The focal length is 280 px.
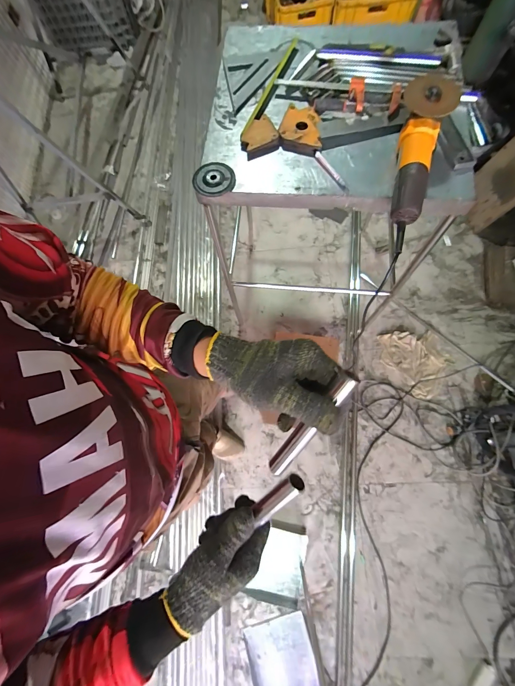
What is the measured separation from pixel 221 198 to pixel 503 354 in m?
1.406

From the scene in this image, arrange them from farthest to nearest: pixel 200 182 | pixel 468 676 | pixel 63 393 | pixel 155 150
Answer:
pixel 155 150 > pixel 468 676 > pixel 200 182 > pixel 63 393

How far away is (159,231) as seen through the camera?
154.8 centimetres

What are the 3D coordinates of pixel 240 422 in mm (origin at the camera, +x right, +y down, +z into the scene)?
(-79, 369, 1282)

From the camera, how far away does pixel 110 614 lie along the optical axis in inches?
12.17

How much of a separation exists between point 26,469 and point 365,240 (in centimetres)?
160.5

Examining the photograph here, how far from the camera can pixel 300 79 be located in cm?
67.4

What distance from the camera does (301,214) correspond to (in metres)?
1.541

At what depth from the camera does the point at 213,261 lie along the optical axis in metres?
1.472

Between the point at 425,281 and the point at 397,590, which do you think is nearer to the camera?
the point at 397,590

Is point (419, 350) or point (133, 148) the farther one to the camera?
point (133, 148)

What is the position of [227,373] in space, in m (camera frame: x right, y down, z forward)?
(-0.030, 0.030, 0.274)

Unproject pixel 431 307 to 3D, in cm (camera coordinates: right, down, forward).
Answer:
(84.9, -17.6, 135.4)

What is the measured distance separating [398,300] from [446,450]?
69.9 cm

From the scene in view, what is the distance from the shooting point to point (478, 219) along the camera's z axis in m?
1.404

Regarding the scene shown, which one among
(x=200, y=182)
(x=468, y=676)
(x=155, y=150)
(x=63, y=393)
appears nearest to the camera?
(x=63, y=393)

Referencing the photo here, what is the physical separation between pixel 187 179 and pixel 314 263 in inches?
35.57

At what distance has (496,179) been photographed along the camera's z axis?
127.5 cm

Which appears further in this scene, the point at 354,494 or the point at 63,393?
the point at 354,494

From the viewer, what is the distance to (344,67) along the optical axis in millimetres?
663

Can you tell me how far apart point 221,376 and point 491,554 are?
1.464 meters

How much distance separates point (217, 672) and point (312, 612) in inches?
16.29

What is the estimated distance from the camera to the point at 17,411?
0.188 m
